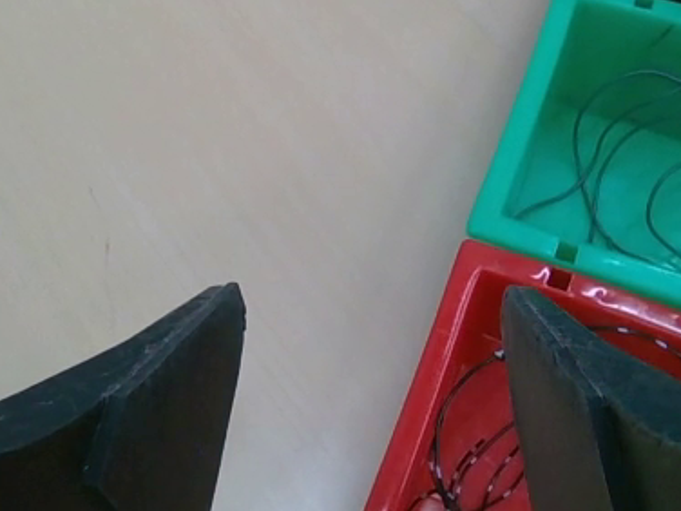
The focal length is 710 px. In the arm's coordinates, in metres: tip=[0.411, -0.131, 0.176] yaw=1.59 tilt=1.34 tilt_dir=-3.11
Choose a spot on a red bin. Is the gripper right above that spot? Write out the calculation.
Red bin: pixel (404, 473)
Where the gripper would land: (401, 386)
Error right in the picture ≈ 0.001 m
Error up in the picture ≈ -0.025 m
Picture right, in the arm's axes = (cos(yaw), sin(yaw)) = (cos(1.59), sin(1.59)) = (-0.019, 1.000)
Picture up, in the arm's axes = (-sin(yaw), cos(yaw)) = (-1.000, -0.019)
Move = error right · picture right + error up · picture up = 0.001 · (-0.019, 1.000) + (-0.025) · (-1.000, -0.019) = (0.025, 0.001) m
Goal = tip + move = (0.411, -0.131) + (0.025, 0.001) = (0.436, -0.130) m
Length of the move = √(0.025² + 0.001²) = 0.025 m
Lined up (within 0.02 m)? 0.025 ≥ 0.02, so no
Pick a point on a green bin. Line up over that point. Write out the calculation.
Green bin: pixel (533, 113)
Where the gripper would land: (401, 386)
Error right in the picture ≈ 0.050 m
Error up in the picture ≈ 0.099 m
Picture right, in the arm's axes = (cos(yaw), sin(yaw)) = (cos(1.59), sin(1.59)) = (-0.019, 1.000)
Picture up, in the arm's axes = (-sin(yaw), cos(yaw)) = (-1.000, -0.019)
Move = error right · picture right + error up · picture up = 0.050 · (-0.019, 1.000) + 0.099 · (-1.000, -0.019) = (-0.100, 0.048) m
Goal = tip + move = (0.411, -0.131) + (-0.100, 0.048) = (0.311, -0.083) m
Length of the move = √((-0.100)² + 0.048²) = 0.111 m
Lined up before the move (within 0.02 m)? 0.111 ≥ 0.02, so no
